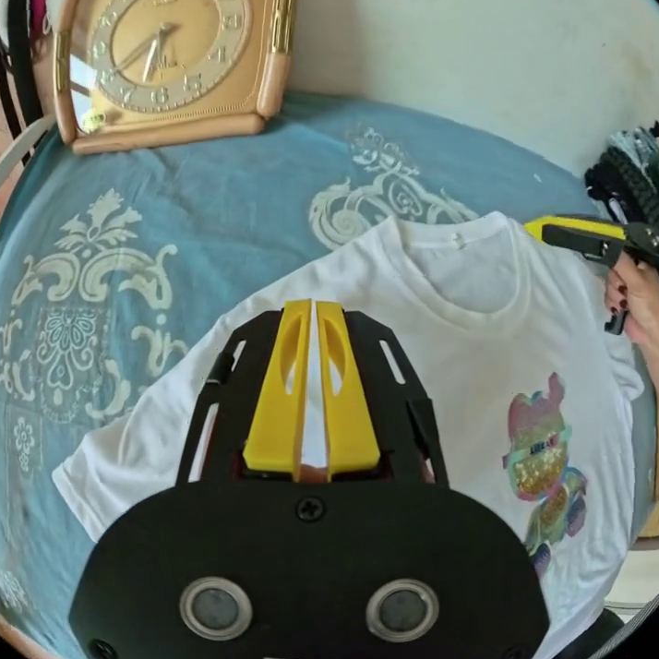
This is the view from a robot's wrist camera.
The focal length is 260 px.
So how far away from us is the spot at [142, 192] in this picture? Report lengths in mm.
=> The camera is 253 millimetres from the spot at [142, 192].
Which of the spot at [345, 223] or the spot at [113, 302] is the shorter distance from the camera?
=> The spot at [113, 302] sits closer.
Compute the depth of the spot at [321, 187] in camera coordinates. Report lengths in mm.
=> I'd estimate 292 millimetres.
Tell me how far it is between the spot at [299, 250] and the spot at [111, 434]. Report lengths in mm.
=> Around 248 millimetres.
Tell me how much more distant the spot at [299, 250] is than the spot at [111, 434]. Report lengths in mm.
=> About 101 millimetres.
How far would I have to move to get from the spot at [321, 187] to the spot at [345, 223] in a straight line? Report lengths in mm.
=> It comes to 63 millimetres.
